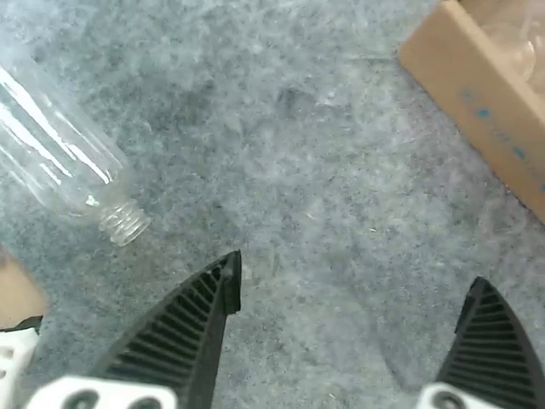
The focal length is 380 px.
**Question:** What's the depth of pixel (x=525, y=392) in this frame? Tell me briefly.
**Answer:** The depth is 7.6 cm.

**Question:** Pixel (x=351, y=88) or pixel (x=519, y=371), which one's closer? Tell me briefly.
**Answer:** Pixel (x=519, y=371) is closer to the camera.

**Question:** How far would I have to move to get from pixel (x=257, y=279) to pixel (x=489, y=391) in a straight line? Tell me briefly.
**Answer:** roughly 12.8 cm

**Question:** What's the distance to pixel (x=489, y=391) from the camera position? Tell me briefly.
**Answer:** About 7.7 cm.

